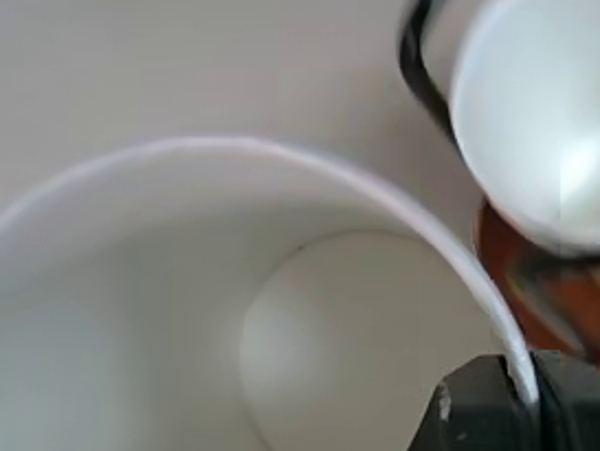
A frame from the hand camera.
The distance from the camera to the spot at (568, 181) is 0.266 m.
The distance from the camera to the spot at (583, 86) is 0.246 m.
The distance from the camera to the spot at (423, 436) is 0.072 m.
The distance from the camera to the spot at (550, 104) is 0.247 m.
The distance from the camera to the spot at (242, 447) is 0.159 m.
